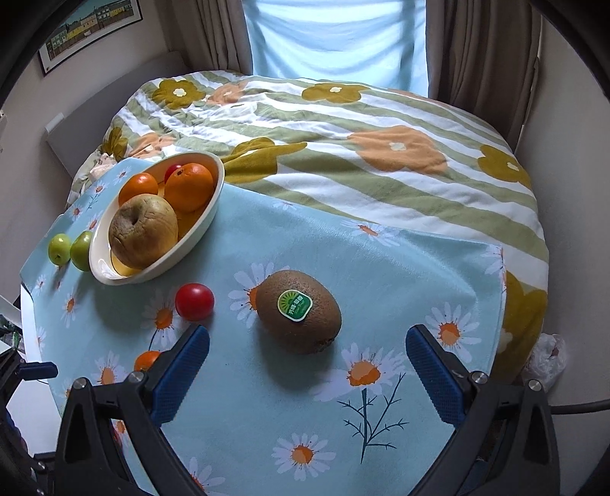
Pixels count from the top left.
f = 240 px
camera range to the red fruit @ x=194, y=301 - 16 centimeters
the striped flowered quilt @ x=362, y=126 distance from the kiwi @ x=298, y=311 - 70 centimeters
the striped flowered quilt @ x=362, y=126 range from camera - 64 centimeters
